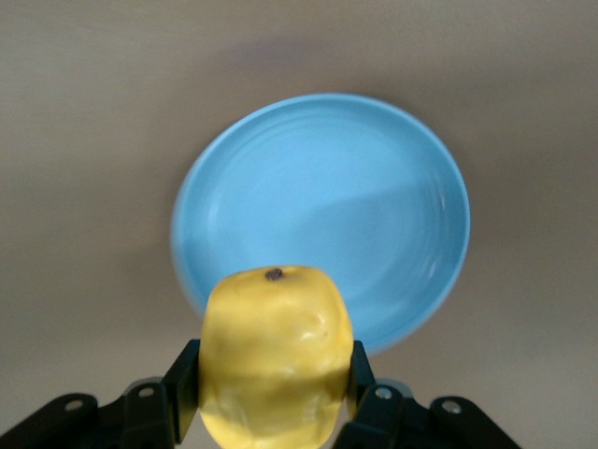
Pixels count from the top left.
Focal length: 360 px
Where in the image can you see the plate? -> (x=322, y=210)
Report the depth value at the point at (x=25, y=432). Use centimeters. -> 9.5
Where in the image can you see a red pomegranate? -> Not found
